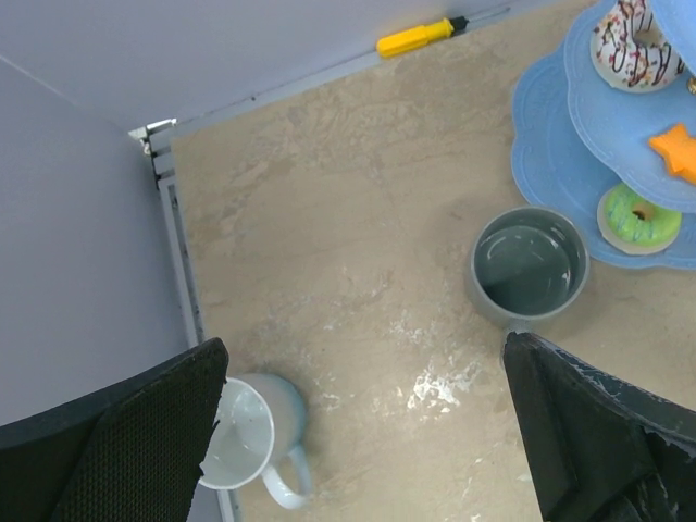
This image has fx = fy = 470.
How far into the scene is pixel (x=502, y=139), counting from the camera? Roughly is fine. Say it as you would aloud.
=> forty-five centimetres
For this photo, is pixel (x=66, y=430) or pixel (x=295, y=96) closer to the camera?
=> pixel (x=66, y=430)
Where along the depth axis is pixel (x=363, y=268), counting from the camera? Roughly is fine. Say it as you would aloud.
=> forty-seven centimetres
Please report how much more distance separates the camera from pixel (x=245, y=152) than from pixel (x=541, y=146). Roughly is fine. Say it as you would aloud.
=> nine centimetres
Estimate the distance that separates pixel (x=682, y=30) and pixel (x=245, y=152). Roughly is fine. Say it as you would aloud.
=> forty-one centimetres
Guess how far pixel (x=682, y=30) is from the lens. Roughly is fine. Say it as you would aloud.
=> twenty-three centimetres
